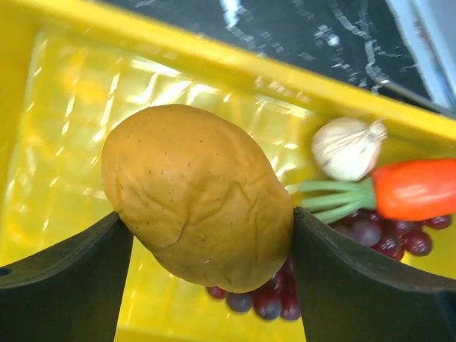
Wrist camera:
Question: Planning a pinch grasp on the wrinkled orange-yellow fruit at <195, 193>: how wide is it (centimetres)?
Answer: About 6 centimetres.

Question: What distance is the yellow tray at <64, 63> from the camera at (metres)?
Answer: The yellow tray at <64, 63> sits about 0.24 metres away.

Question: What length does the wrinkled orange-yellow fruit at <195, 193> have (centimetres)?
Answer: My estimate is 9 centimetres.

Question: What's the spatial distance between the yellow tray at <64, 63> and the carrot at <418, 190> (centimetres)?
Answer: Just about 26 centimetres.

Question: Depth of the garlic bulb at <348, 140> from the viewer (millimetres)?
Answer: 224 millimetres from the camera.

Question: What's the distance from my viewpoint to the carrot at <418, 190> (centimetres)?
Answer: The depth is 21 centimetres.

